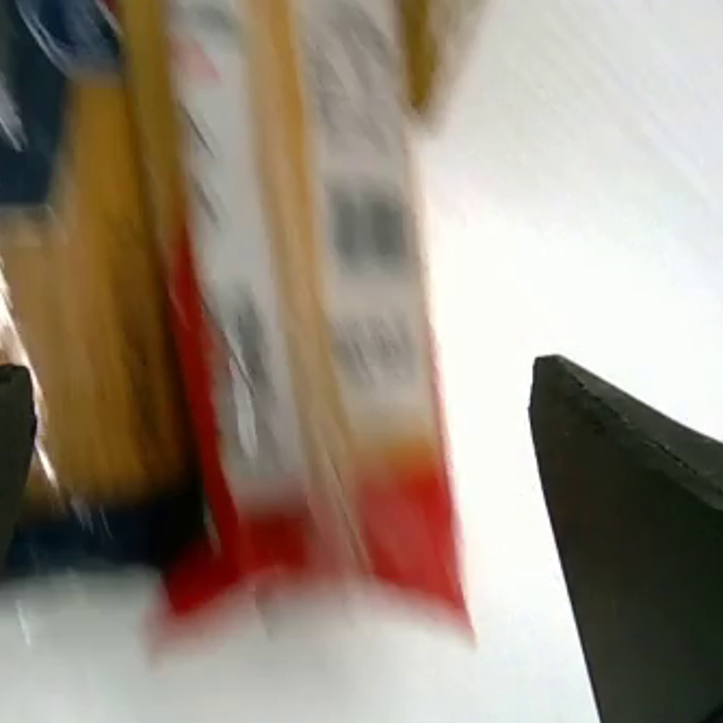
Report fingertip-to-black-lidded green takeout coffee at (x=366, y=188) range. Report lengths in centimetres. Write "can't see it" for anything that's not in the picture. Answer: can't see it
The red-ended bag at (x=319, y=501) — depth? Report lengths in centimetres. Write "can't see it" for anything that's not in the picture. Answer: 18.5 centimetres.
